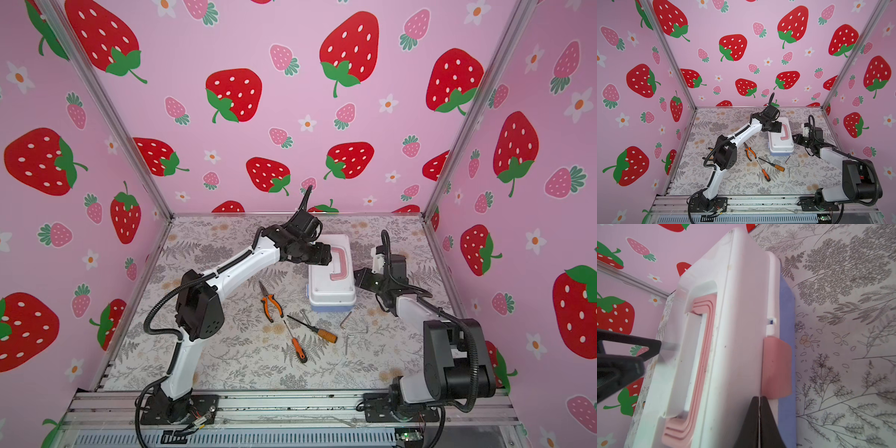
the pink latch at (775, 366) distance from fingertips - 3 cm
